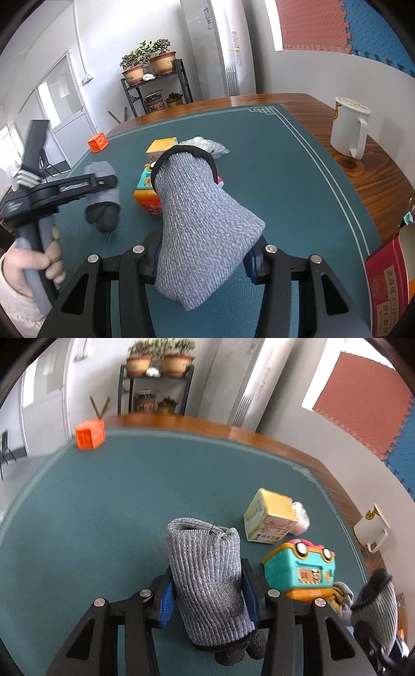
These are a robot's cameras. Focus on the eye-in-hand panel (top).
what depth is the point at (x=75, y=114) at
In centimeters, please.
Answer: Approximately 170 cm.
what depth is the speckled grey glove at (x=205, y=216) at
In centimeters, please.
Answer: Approximately 8 cm.
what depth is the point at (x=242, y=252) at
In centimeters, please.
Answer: Approximately 7 cm.
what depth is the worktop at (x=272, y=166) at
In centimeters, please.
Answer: Approximately 24 cm.
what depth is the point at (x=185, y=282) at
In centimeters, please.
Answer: Approximately 7 cm.
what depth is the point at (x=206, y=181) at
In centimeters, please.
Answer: Approximately 10 cm.
